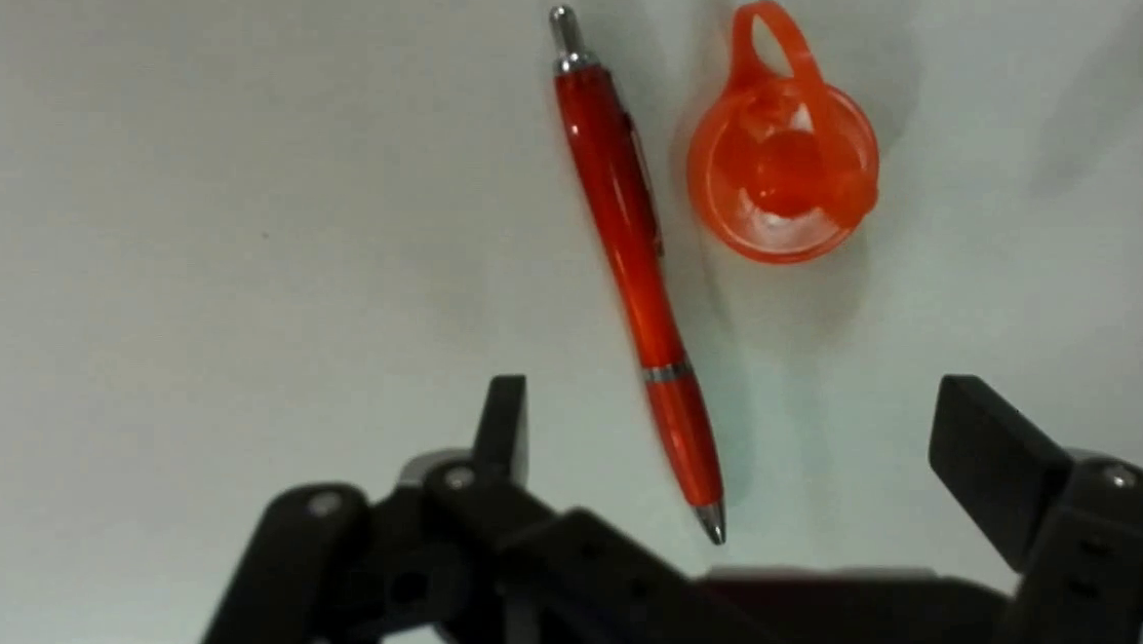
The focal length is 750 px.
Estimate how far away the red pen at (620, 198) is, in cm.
18.6
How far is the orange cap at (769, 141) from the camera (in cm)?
15.5
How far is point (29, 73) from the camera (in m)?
0.158
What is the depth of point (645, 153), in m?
0.174
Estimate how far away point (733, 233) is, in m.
0.168
